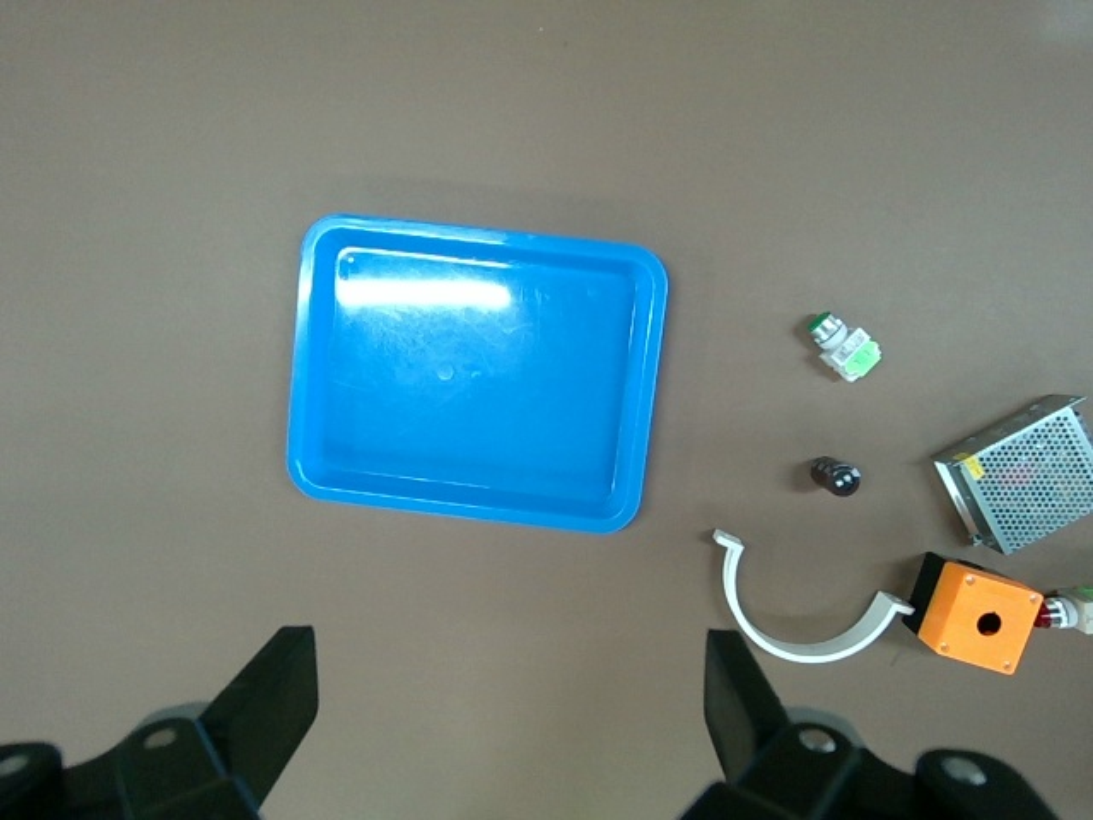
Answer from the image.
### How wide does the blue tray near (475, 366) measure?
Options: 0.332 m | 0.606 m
0.332 m

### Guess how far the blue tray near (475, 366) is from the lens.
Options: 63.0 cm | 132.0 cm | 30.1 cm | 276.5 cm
63.0 cm

